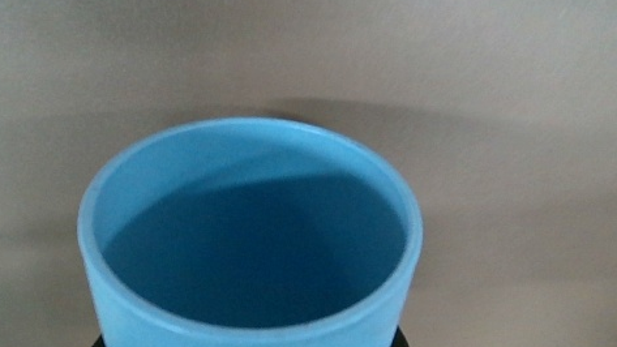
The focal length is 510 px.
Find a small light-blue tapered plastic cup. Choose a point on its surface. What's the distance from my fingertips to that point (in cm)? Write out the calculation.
Where the fingertips would meet: at (253, 338), depth ≈ 16.4 cm
Small light-blue tapered plastic cup: at (252, 244), depth ≈ 15.9 cm
Forward = object depth − fingertip depth = 15.9 − 16.4 = -0.5 cm
Right of the fingertips ≈ 0.0 cm
Down from the fingertips ≈ -3.1 cm
Total distance = √(forward² + right² + down²) = √((-0.5)² + 0.0² + (-3.1)²) = 3.1 cm
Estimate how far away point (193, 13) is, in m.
0.151
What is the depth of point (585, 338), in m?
0.192
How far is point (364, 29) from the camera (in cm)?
15.1
